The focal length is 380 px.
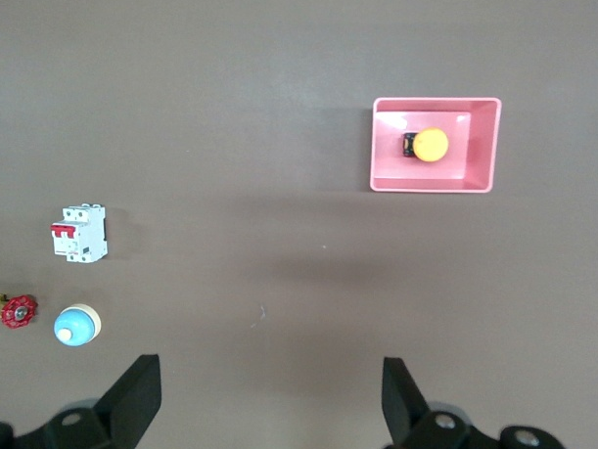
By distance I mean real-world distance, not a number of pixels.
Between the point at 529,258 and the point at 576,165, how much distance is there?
139 mm

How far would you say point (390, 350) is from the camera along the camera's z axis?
22.74 inches

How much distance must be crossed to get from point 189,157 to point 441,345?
1.532 ft

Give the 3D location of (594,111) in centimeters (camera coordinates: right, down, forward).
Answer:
(38.5, -14.8, 49.0)

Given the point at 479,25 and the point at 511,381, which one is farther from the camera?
the point at 511,381

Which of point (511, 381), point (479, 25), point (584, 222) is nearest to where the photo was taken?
point (479, 25)

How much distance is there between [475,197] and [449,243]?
7.3 cm

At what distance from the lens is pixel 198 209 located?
1.821 feet

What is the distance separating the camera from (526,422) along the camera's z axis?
1.917ft

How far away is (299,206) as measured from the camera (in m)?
0.544

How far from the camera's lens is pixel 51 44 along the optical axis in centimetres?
52.3

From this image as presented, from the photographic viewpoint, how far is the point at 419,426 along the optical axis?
10.4 cm

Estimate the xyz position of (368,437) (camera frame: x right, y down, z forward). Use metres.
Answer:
(0.113, 0.349, 0.610)

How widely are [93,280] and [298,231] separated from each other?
1.093ft

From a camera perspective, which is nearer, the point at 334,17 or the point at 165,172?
the point at 334,17

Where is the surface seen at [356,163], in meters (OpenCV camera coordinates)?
(0.080, -0.084, 0.526)

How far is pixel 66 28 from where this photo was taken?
0.518 metres

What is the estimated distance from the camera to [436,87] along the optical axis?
0.499 meters

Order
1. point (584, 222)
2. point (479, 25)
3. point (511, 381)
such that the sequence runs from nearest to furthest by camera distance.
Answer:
point (479, 25), point (584, 222), point (511, 381)

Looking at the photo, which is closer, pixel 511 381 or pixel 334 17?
pixel 334 17

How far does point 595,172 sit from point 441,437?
1.837 ft

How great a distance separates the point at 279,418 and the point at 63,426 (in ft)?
1.897

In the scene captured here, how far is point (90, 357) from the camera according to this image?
24.39 inches
